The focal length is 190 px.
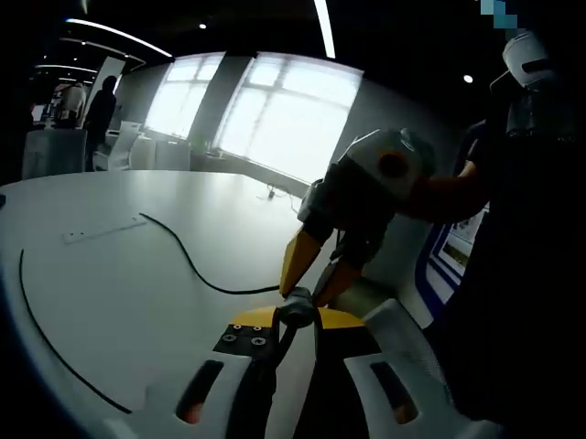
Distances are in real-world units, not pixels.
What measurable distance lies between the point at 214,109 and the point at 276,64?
1.260 meters

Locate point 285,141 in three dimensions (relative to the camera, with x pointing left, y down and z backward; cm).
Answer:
(15.2, -110.4, -248.9)

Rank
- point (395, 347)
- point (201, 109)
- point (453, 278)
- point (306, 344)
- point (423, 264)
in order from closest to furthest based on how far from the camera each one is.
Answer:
point (395, 347) → point (306, 344) → point (453, 278) → point (423, 264) → point (201, 109)

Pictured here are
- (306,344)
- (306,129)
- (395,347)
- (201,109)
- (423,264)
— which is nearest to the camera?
(395,347)

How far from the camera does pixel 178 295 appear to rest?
30.7 cm

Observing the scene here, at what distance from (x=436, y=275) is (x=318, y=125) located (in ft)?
7.496

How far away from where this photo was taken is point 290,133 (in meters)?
2.453

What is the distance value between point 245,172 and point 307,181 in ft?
2.894

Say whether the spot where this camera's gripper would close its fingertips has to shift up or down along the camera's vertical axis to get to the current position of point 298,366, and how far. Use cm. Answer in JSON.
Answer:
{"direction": "down", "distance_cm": 19.1}

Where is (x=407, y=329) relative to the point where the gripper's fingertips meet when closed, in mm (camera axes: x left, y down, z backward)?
(-173, 112, -120)

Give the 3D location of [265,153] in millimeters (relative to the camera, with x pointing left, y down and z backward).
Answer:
(427, -971, -2592)

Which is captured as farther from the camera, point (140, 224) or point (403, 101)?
point (403, 101)

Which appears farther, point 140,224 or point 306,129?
point 306,129

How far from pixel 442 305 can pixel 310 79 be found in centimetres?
317.4

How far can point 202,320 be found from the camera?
11.20 inches

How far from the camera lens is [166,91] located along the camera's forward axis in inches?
116.85

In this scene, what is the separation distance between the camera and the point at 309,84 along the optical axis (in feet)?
7.397

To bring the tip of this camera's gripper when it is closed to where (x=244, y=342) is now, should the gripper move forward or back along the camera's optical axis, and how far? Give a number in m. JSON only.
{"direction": "back", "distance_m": 0.043}

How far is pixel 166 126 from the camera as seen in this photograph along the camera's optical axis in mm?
3060

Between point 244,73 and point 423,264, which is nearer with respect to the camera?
point 423,264

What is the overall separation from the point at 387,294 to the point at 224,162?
3.032 meters

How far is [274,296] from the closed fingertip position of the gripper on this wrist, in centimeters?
34.6

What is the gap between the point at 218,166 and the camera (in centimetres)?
251.2

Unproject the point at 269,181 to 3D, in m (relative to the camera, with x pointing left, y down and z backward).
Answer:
(0.358, -0.545, -2.552)

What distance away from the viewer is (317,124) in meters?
2.334

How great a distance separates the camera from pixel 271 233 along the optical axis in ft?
2.647

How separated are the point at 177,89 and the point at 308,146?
337.7 cm
